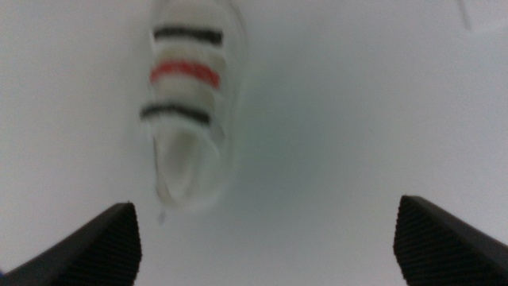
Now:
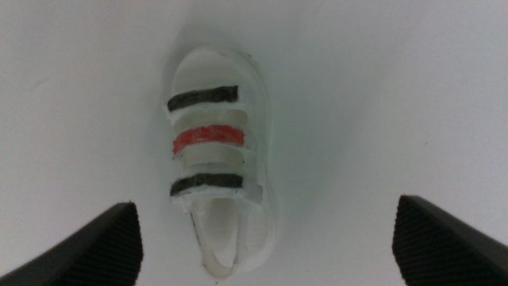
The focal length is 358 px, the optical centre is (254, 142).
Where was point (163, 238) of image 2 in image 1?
[118, 165]
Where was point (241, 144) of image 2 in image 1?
[215, 88]
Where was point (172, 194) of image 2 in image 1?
[141, 115]
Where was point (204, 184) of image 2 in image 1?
[174, 111]
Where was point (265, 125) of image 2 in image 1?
[241, 77]
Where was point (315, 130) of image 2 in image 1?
[285, 94]
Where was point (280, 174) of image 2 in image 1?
[244, 128]
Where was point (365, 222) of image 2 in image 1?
[308, 187]
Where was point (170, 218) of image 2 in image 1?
[129, 148]
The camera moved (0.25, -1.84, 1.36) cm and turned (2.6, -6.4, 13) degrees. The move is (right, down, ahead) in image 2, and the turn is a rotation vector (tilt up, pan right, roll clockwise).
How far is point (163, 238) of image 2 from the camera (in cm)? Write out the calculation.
In image 1: (118, 165)
Lens distortion: small
Without the rotation = (118, 165) rotated by (-2.6, 6.4, -13) degrees = (171, 205)
Parallax in y = 205 − 238 = -33 px
Pixels from centre = 205 − 142 = 63 px
Depth = (focal length × move down − pixels from centre × move ahead) / parallax = (358 × (-1.84) − 63 × 1.36) / (-33) = (-658.72 − 85.68) / (-33) = -744.4 / (-33) = 22.6 cm
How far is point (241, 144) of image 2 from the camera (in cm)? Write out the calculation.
In image 1: (215, 88)
Lens distortion: small
Without the rotation = (215, 88) rotated by (-2.6, 6.4, -13) degrees = (246, 110)
Parallax in y = 110 − 144 = -34 px
Pixels from centre = 110 − 142 = -32 px
Depth = (focal length × move down − pixels from centre × move ahead) / parallax = (358 × (-1.84) − (-32) × 1.36) / (-34) = (-658.72 − (-43.52)) / (-34) = -615.2 / (-34) = 18.1 cm
